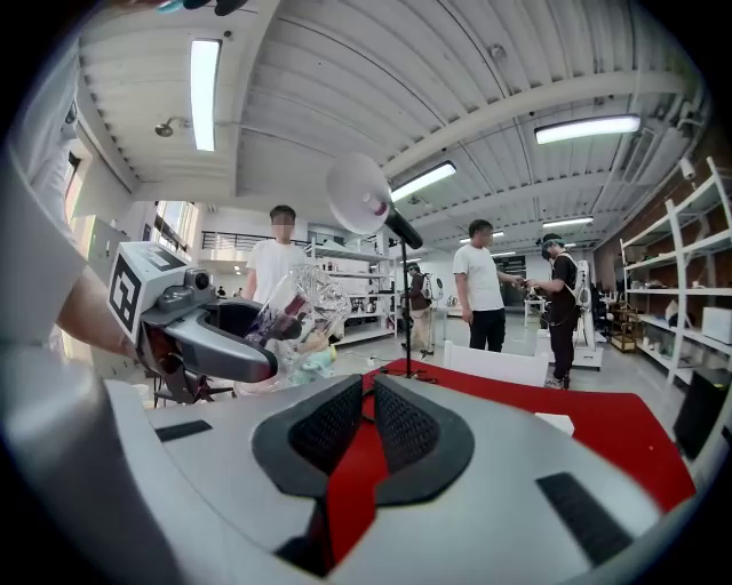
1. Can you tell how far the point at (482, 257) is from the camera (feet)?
4.9 ft or so.
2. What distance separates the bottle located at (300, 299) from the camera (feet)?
It's roughly 0.4 ft from the lens.
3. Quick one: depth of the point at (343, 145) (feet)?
The camera is 5.9 ft from the point at (343, 145).
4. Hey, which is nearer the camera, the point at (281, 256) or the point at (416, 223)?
Pretty sure it's the point at (281, 256).
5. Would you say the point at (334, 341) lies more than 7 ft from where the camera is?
Yes.
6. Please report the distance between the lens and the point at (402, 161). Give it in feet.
The camera is 6.3 ft from the point at (402, 161).
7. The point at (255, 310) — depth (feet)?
Looks like 0.6 ft.
